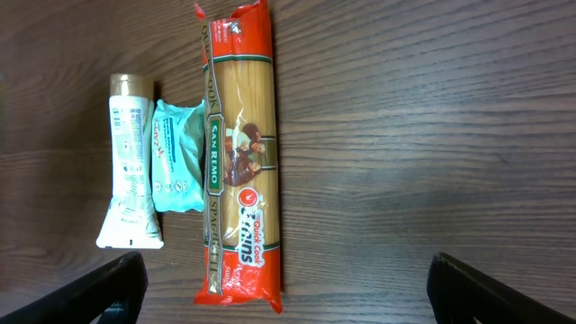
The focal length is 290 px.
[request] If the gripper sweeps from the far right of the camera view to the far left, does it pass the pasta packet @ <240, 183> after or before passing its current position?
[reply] after
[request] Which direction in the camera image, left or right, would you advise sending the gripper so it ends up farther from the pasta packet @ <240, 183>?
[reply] right
